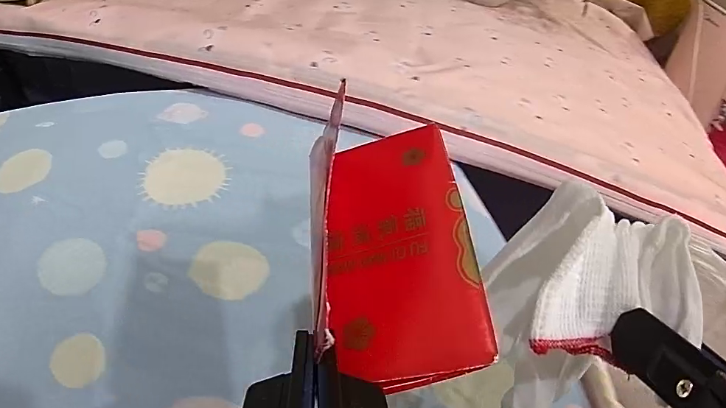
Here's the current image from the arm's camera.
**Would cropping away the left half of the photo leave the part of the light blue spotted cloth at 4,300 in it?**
no

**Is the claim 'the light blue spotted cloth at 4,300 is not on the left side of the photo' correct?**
no

